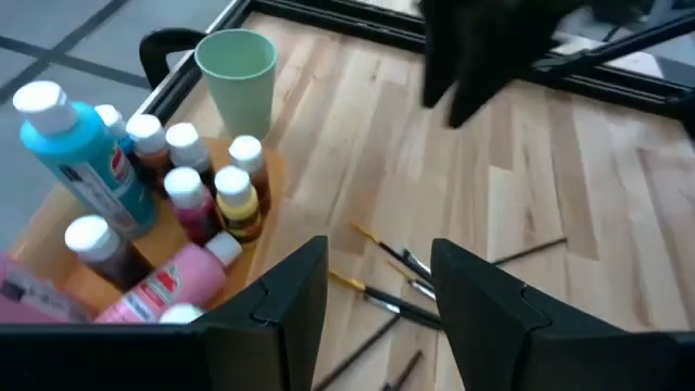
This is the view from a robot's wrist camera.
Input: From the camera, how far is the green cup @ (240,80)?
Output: Roughly 0.342 m
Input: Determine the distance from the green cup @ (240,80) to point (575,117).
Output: Roughly 0.496 m
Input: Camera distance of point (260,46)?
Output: Roughly 0.388 m
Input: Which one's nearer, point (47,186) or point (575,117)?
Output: Point (575,117)
